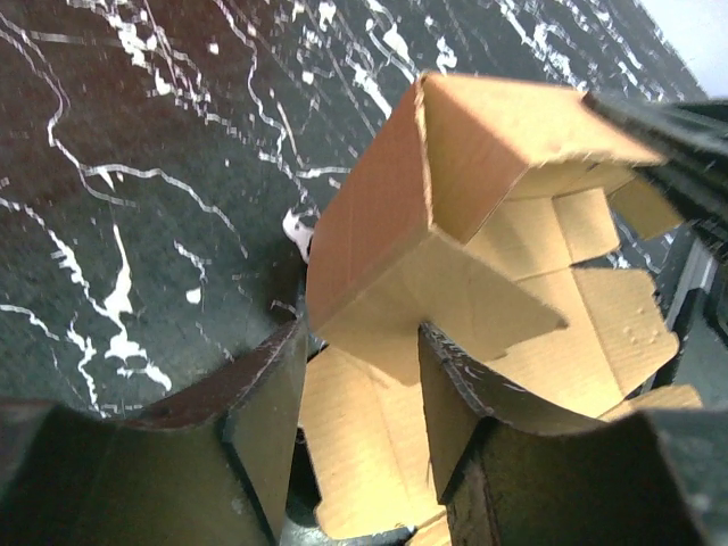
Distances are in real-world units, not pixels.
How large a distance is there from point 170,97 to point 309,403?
14.7 cm

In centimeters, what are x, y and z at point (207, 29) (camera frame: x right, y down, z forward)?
(-7.8, -12.2, 21.6)

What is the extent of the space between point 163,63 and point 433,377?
185 mm

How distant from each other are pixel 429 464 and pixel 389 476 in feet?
0.069

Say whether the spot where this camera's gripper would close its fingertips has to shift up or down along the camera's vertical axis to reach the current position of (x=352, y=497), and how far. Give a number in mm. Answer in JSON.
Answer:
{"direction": "down", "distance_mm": 68}

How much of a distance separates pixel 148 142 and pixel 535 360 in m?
0.221

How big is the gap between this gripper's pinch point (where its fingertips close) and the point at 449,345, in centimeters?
3.8

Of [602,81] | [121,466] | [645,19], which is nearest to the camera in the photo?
[121,466]

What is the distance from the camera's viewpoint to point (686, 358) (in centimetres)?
32.3

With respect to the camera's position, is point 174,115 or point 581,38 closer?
point 174,115

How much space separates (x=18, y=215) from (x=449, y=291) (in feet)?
0.492

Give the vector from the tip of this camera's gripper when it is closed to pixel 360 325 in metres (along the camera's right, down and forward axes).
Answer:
(0.000, -0.002, 0.005)

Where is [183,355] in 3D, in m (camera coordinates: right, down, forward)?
(-0.068, 0.029, 0.164)

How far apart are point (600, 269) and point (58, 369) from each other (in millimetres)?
310

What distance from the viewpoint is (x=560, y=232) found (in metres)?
0.291

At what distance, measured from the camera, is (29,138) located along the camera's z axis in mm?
162

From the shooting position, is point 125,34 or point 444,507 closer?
point 444,507

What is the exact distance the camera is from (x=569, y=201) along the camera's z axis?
300mm

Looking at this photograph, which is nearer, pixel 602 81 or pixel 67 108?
pixel 67 108

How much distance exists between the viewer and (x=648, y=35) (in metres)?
0.504

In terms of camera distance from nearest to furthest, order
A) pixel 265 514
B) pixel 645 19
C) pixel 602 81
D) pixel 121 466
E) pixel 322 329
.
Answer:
pixel 121 466, pixel 265 514, pixel 322 329, pixel 602 81, pixel 645 19

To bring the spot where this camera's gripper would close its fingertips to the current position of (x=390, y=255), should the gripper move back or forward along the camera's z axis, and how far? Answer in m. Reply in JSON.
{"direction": "back", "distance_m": 0.021}

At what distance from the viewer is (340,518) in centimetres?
17.1

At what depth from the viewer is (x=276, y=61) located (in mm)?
231

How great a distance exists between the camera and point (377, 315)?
149mm

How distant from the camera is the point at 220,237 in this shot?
7.31 inches

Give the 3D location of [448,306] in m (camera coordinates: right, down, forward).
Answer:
(0.026, 0.009, 0.139)
